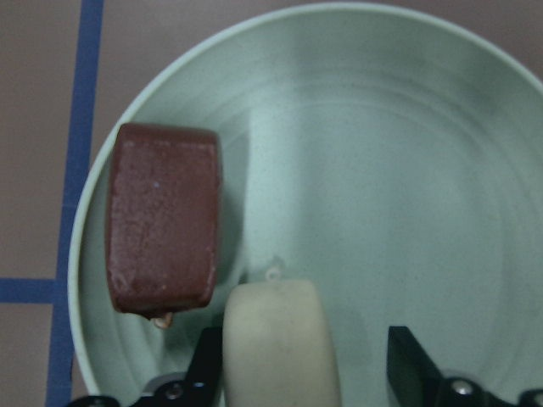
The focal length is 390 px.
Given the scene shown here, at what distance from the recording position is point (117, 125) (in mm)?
139

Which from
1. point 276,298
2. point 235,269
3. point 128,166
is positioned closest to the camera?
point 128,166

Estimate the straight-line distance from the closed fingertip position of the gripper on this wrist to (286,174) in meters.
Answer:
0.071

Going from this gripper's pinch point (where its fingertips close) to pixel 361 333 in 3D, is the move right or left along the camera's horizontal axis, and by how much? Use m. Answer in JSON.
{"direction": "right", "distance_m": 0.022}

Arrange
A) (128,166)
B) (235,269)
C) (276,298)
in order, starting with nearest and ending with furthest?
(128,166)
(276,298)
(235,269)

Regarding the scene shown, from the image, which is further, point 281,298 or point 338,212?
point 338,212

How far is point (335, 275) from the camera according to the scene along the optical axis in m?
0.159

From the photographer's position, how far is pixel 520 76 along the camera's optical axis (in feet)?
0.484

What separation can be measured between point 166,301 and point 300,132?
3.40 inches

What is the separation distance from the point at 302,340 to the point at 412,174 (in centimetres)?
8.3

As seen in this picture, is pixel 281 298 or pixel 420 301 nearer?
pixel 281 298

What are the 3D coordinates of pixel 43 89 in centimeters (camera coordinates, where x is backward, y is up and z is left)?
(-16.8, 4.9, 10.0)

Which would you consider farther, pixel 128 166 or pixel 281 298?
pixel 281 298

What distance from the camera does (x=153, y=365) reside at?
0.145m

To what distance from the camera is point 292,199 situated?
6.36 inches

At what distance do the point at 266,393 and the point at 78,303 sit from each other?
0.069m

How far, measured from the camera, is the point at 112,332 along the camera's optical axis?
0.460ft

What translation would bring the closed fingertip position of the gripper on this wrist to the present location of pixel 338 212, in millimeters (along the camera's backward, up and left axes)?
(-1, 54, -14)

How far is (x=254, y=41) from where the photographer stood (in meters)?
0.150

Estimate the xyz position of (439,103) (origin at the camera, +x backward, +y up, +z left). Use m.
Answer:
(-0.163, 0.042, -0.069)

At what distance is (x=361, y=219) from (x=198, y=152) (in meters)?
0.075

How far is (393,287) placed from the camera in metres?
0.159

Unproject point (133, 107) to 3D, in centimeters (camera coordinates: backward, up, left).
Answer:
(-14.0, 3.4, 5.1)

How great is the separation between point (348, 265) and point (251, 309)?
0.154ft

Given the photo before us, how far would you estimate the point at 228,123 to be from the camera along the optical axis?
0.528 ft

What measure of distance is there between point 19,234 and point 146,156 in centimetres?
8.4
